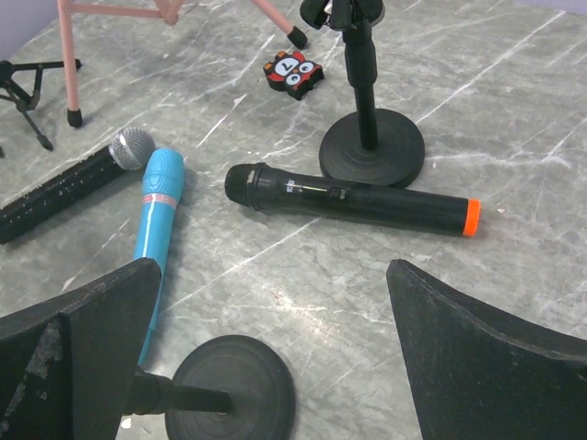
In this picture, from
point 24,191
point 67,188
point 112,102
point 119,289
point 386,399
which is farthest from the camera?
point 112,102

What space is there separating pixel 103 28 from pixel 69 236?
41.4 cm

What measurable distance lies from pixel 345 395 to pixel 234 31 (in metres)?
0.516

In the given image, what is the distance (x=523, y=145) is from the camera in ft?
1.296

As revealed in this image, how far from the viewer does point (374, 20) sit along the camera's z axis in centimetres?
24.5

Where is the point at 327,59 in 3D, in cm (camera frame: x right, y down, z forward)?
(4.4, -20.8, 51.7)

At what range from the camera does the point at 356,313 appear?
358 millimetres

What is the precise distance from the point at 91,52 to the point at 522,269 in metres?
0.703

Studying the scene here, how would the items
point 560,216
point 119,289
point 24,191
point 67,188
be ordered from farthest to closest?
point 24,191, point 67,188, point 560,216, point 119,289

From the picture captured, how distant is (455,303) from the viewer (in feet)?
0.323

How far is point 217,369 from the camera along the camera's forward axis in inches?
13.72

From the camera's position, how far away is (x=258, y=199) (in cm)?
39.7

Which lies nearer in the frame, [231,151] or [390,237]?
[390,237]

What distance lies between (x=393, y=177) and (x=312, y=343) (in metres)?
0.177

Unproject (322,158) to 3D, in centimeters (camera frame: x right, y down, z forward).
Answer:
(3.1, -6.6, 43.0)

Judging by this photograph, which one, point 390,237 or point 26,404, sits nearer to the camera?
point 26,404

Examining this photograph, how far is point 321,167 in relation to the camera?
0.434 m

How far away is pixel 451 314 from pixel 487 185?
1.092 feet

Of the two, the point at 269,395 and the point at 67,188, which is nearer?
the point at 269,395

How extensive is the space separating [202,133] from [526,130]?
36.7 centimetres

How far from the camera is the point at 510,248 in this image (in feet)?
1.158

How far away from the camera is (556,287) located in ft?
1.082

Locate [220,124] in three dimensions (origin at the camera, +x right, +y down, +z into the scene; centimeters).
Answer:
(-9.3, -12.2, 50.8)
